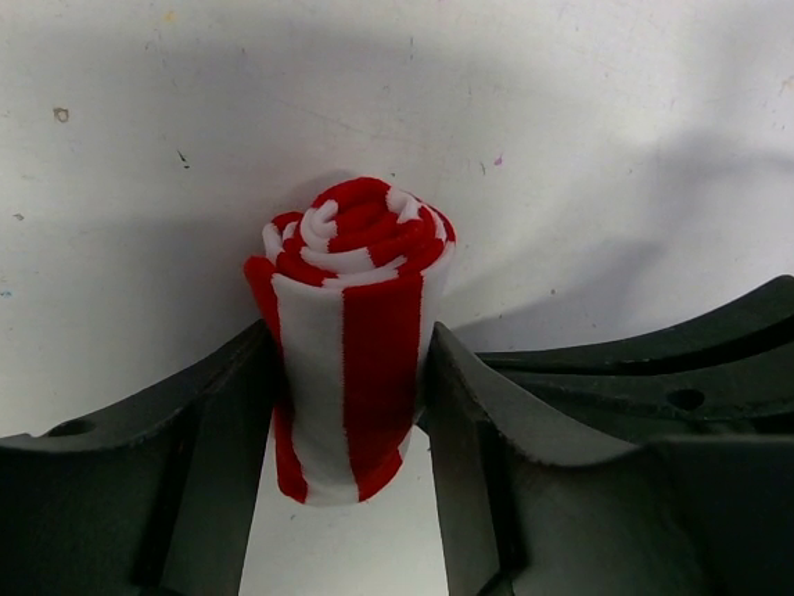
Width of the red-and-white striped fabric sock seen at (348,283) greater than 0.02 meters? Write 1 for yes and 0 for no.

1

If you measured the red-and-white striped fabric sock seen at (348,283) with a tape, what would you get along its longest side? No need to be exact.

0.09 meters.

